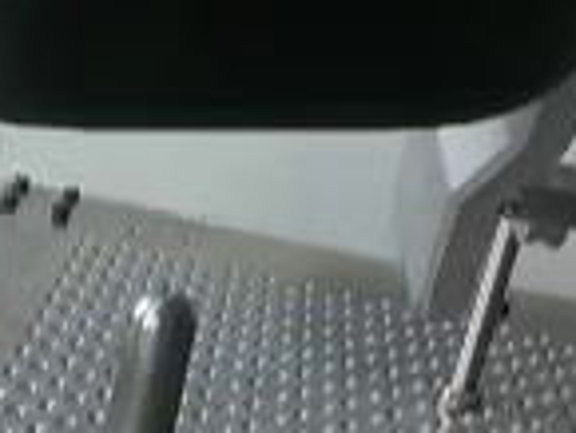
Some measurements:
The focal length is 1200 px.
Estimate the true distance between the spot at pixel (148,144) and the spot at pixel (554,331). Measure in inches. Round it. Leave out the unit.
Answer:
23
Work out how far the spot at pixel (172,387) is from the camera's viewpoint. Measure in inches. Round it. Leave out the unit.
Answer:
8
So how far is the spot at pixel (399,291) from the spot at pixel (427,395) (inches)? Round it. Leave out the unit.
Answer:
5
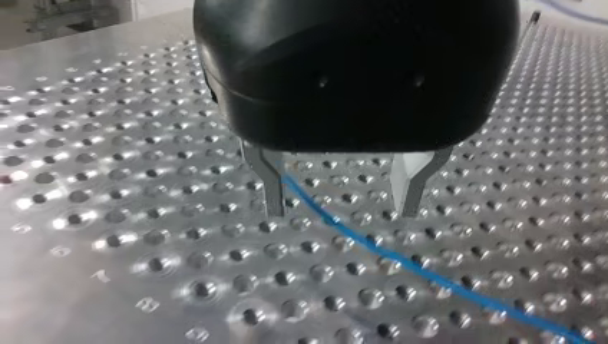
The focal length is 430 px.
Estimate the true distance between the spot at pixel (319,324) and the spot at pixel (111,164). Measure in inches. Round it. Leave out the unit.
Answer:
5
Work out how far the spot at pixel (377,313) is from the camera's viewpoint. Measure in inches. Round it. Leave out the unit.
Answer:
6
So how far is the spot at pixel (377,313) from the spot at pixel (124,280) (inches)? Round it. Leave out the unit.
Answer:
3
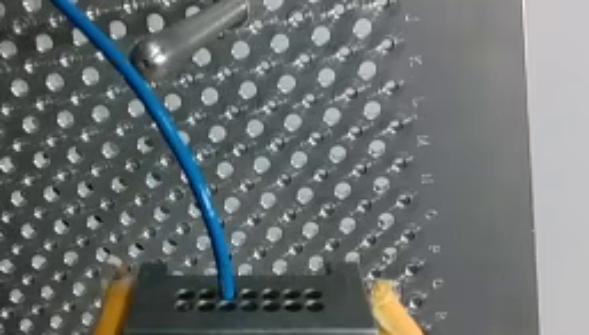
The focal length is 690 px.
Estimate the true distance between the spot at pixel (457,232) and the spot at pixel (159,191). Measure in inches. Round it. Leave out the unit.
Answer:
6
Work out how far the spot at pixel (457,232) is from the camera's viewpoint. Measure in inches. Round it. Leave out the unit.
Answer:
14
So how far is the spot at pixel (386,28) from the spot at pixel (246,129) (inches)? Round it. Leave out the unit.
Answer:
3
